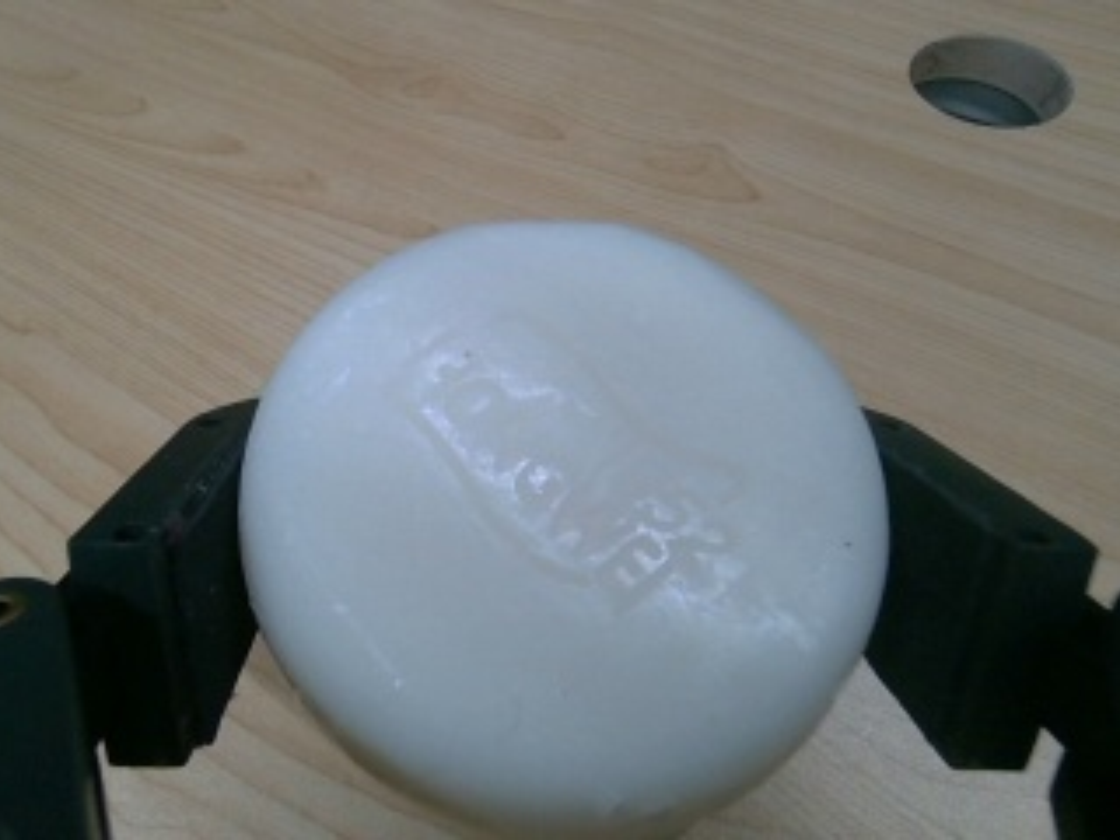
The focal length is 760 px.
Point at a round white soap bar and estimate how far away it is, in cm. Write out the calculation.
Position in the image: (565, 516)
Edges: (336, 301), (786, 751)
Size in pixels = sqrt((786 - 336)^2 + (751 - 301)^2) = 636 px
Actual size: about 6.1 cm
Depth = focal length * actual size / size in pixels = 760 * 6.1 / 636 = 7.3 cm
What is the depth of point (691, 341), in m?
0.08
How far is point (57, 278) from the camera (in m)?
0.24
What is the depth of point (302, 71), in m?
0.29
